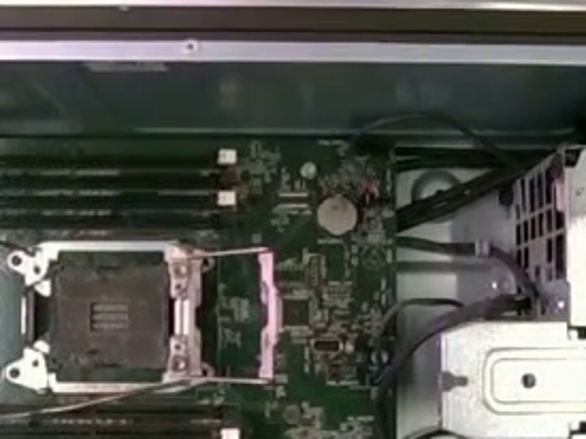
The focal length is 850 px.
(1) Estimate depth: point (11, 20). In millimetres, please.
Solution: 289 mm
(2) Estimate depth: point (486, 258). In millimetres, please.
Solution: 442 mm
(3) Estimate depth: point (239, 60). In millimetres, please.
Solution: 290 mm
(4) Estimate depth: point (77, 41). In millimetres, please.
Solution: 288 mm
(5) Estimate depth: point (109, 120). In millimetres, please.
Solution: 413 mm
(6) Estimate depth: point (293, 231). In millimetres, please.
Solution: 431 mm
